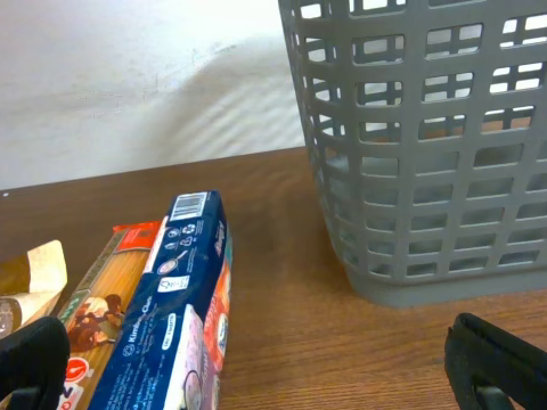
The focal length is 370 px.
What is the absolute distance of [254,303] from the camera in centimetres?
33.2

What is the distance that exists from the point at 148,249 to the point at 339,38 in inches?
10.38

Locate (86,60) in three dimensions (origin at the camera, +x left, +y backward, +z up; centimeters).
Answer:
(27.8, -54.3, 21.4)

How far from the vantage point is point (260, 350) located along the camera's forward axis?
290 millimetres

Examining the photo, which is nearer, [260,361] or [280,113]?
[260,361]

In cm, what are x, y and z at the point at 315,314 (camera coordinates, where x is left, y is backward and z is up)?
(-3.5, -31.2, -9.3)

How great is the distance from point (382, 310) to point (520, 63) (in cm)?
20.4

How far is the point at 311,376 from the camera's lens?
265mm

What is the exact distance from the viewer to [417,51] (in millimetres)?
174

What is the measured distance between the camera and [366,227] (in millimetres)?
258

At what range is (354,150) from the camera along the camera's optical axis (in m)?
0.22

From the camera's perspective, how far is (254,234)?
424 millimetres

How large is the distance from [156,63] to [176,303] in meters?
0.43

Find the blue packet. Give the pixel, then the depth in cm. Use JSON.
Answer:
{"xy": [177, 308], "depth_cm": 23.7}

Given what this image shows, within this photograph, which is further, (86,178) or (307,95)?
(86,178)

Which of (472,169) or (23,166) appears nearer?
(472,169)

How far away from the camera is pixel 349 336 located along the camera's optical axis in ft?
0.95

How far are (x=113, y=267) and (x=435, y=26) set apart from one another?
32.1 centimetres
